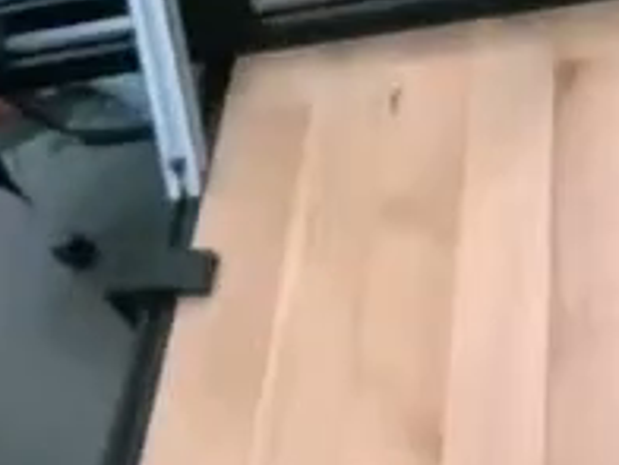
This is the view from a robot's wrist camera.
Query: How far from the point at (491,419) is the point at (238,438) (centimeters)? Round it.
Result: 12 centimeters.
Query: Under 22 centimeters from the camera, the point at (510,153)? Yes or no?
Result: No.
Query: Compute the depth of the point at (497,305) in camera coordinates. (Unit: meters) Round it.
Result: 0.48 meters.
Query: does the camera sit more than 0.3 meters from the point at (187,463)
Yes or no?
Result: Yes.
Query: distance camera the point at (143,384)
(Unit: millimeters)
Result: 532 millimeters.
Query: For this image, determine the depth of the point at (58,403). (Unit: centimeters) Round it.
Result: 168 centimeters.
